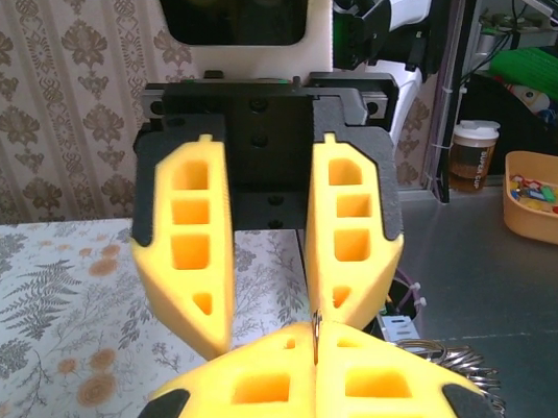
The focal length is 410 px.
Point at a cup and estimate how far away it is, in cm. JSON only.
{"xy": [476, 136], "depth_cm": 77.7}
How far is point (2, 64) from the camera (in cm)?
64.2
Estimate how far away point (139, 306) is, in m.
0.558
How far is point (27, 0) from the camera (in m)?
0.602
